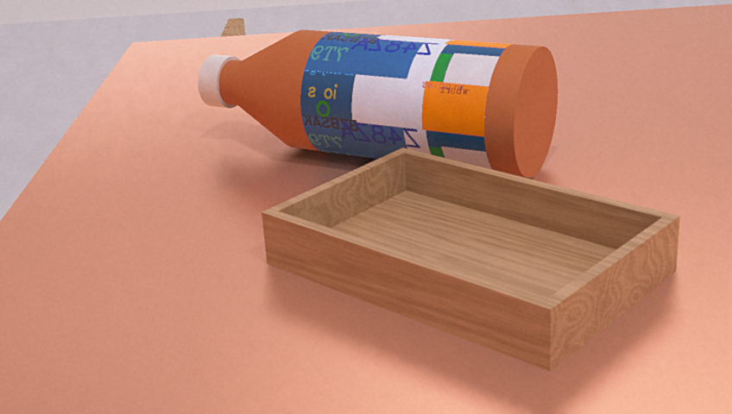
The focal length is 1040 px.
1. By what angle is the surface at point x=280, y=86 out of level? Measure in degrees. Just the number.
69
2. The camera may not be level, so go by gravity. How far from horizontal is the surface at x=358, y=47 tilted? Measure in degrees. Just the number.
23
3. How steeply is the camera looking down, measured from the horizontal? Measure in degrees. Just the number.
23
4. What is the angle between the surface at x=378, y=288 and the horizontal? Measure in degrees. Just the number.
90
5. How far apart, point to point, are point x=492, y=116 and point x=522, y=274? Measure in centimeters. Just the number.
10.3
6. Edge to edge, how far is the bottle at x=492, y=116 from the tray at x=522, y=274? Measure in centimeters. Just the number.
1.5
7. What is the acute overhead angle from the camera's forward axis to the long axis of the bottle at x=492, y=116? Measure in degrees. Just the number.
61
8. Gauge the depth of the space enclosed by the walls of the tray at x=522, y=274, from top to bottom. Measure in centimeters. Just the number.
2.0
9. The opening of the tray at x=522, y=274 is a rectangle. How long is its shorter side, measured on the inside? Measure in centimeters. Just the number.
8.4
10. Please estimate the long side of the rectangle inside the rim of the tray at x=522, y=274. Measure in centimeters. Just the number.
13.5
